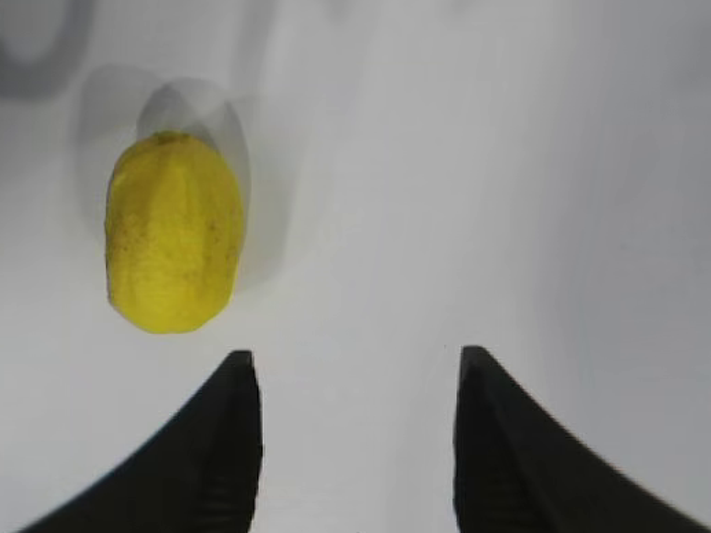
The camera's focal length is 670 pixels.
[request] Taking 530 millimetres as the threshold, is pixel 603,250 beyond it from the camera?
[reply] No.
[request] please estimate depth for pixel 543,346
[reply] 274 millimetres.
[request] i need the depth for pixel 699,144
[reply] 266 millimetres.
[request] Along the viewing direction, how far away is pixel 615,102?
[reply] 264 millimetres.
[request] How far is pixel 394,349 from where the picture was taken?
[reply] 273 millimetres.
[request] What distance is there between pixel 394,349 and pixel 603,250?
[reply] 92 millimetres.
